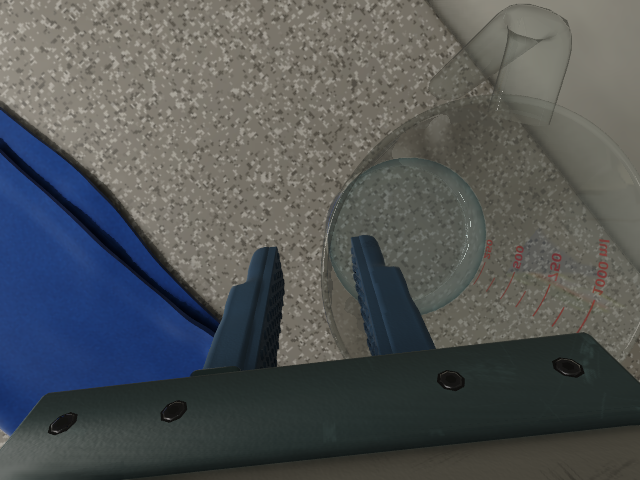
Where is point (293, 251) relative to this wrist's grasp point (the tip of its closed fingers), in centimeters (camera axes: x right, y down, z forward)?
(-1.8, -0.1, 10.9)

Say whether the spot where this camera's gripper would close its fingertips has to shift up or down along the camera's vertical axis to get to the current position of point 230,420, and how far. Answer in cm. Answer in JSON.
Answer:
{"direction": "down", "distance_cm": 2.2}

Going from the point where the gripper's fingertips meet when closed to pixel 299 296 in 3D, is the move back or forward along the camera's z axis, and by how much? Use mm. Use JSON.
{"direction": "forward", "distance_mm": 113}

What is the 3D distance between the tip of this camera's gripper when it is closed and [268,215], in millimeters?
115

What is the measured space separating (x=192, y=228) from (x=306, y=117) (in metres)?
0.112

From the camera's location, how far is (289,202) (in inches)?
10.58

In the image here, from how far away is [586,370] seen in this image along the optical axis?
0.216 feet

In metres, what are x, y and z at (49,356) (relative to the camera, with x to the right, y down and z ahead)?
(-0.189, 0.082, 0.264)

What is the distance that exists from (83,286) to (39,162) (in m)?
0.088

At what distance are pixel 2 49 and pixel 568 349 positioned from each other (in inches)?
13.56

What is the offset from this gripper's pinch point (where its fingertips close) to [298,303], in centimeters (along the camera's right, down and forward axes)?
(-1.4, 3.7, 11.4)

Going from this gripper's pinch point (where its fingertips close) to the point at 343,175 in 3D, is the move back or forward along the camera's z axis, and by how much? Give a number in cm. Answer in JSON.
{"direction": "forward", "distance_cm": 10.5}

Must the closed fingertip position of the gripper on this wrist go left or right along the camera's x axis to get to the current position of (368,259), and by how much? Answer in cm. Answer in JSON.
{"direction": "right", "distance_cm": 1.9}

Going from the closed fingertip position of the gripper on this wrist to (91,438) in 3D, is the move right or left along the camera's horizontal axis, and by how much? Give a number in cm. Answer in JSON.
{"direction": "left", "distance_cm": 3.8}

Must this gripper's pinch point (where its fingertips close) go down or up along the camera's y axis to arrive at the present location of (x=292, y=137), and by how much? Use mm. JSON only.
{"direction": "up", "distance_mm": 81}

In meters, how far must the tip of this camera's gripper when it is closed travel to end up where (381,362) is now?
0.092

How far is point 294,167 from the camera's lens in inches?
10.48

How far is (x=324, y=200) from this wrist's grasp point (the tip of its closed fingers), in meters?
0.113

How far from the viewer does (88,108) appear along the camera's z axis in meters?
0.256

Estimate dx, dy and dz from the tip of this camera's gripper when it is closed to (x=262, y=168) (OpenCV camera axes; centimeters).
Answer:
(-3.9, -6.0, 10.2)
